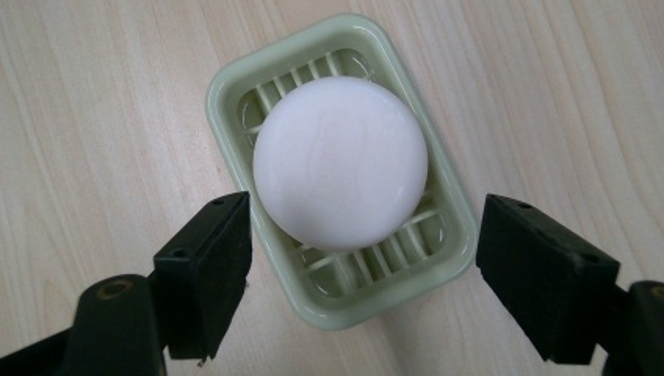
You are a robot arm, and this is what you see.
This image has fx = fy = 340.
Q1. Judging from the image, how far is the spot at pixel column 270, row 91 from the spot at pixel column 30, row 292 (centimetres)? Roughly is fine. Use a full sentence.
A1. In the real scene, the spot at pixel column 270, row 91 and the spot at pixel column 30, row 292 are separated by 16 cm, point to point.

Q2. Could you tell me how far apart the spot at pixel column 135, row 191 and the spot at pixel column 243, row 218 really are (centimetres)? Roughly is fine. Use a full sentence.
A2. Going straight from the spot at pixel column 135, row 191 to the spot at pixel column 243, row 218 covers 12 cm.

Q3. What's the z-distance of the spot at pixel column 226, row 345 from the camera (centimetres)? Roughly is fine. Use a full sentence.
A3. The spot at pixel column 226, row 345 sits 17 cm from the camera.

